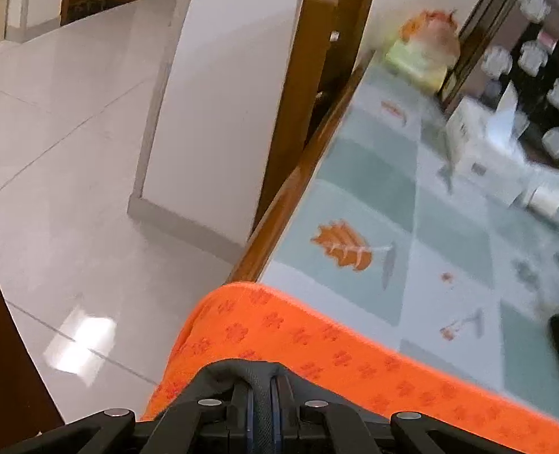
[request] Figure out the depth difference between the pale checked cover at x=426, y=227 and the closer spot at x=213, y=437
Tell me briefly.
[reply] Around 28.8cm deeper.
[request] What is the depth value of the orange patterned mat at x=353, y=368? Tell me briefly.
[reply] 23.1cm.
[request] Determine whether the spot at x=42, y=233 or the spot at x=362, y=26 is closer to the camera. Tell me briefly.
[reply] The spot at x=362, y=26, I think.
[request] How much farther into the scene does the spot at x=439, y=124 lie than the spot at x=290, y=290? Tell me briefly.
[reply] 34.2cm farther.
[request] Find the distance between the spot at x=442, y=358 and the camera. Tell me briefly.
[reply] Roughly 26.6cm.
